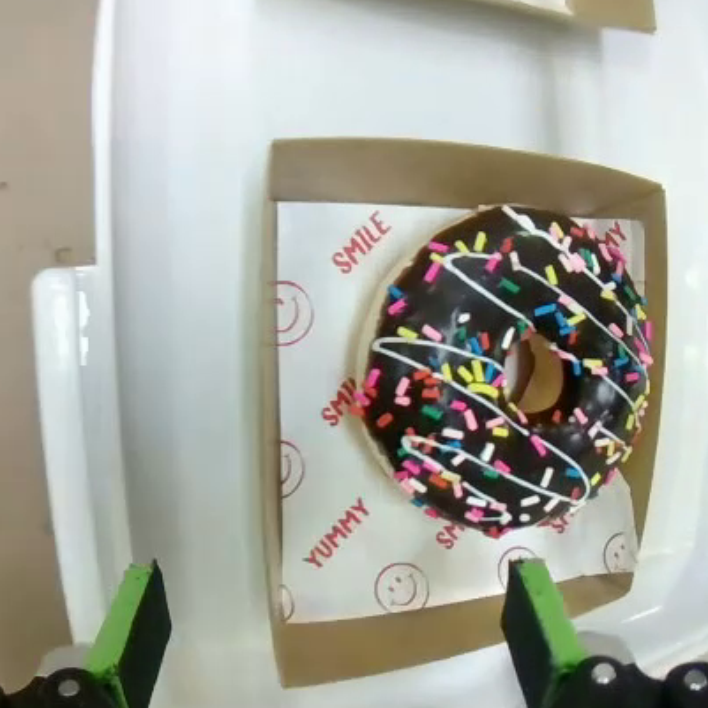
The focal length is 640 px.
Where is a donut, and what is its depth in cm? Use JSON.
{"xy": [518, 278], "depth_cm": 15.4}
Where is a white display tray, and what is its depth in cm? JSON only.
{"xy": [228, 55], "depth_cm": 15.6}
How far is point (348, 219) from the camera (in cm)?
17.0
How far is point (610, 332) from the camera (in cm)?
16.3
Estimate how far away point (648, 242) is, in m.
0.180
